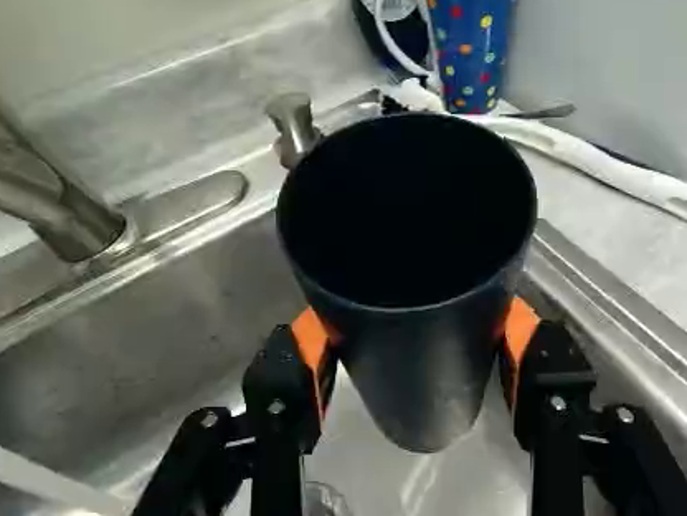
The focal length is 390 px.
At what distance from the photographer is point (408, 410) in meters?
0.17

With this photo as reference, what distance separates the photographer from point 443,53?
0.34 m

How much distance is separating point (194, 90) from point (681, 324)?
45.8cm

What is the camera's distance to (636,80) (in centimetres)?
25.8

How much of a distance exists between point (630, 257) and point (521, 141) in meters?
0.14

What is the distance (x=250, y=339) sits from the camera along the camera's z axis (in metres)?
0.45

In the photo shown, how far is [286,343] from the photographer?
0.15 meters

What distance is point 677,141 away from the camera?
250 mm

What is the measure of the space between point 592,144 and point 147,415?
0.50 metres

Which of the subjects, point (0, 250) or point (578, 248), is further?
point (0, 250)

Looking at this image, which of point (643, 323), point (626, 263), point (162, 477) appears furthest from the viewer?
point (626, 263)

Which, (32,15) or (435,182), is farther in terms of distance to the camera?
(32,15)

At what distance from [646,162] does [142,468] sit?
1.870 feet

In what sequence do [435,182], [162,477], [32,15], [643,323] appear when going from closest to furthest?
[162,477], [435,182], [643,323], [32,15]

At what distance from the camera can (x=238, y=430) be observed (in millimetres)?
132

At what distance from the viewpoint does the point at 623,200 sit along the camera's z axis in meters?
0.28

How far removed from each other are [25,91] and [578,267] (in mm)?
483

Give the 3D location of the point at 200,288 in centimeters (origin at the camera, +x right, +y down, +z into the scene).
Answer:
(-12.8, 2.7, 39.5)

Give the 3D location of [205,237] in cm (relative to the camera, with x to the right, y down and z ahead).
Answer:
(-11.9, -1.9, 37.6)

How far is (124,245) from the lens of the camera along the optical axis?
0.37m

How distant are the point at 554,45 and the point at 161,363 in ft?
1.55

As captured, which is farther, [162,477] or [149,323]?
[149,323]

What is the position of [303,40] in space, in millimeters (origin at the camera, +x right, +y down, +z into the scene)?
(-42, -230, 417)
